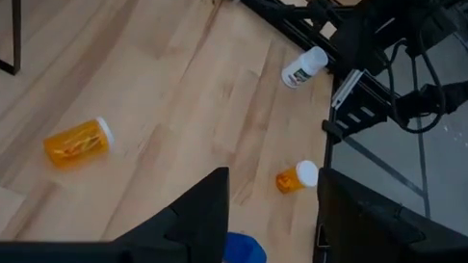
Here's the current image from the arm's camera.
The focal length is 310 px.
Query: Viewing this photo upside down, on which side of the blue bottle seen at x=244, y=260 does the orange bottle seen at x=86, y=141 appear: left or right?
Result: Right
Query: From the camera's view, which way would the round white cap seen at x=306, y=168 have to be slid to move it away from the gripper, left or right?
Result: Right
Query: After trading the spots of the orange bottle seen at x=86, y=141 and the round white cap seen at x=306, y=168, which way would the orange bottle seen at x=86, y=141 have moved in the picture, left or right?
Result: Right
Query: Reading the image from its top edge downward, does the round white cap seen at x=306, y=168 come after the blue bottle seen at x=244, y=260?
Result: No
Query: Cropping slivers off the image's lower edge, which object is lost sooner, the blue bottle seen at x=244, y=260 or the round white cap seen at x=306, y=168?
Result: The blue bottle
